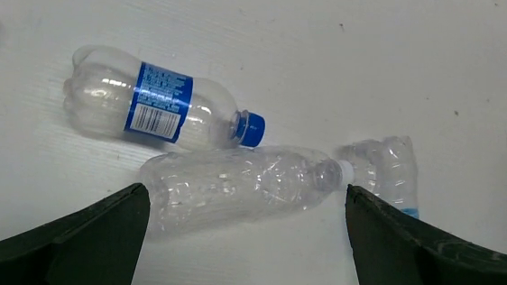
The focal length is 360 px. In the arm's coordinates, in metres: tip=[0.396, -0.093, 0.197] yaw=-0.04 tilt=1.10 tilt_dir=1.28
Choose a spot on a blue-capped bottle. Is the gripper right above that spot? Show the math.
Blue-capped bottle: pixel (117, 95)
Where the gripper would land: (164, 200)
Error right in the picture ≈ -0.047 m
Error up in the picture ≈ 0.074 m
Picture right, in the arm's axes = (cos(yaw), sin(yaw)) = (cos(-0.04), sin(-0.04)) = (0.999, -0.040)
Picture up, in the arm's axes = (-sin(yaw), cos(yaw)) = (0.040, 0.999)
Move = error right × picture right + error up × picture up = -0.047 × (0.999, -0.040) + 0.074 × (0.040, 0.999) = (-0.044, 0.076) m
Goal = tip + move = (0.396, -0.093) + (-0.044, 0.076) = (0.352, -0.017) m
Distance to move = √((-0.044)² + 0.076²) = 0.088 m
Lined up (within 0.02 m)? 0.088 ≥ 0.02, so no
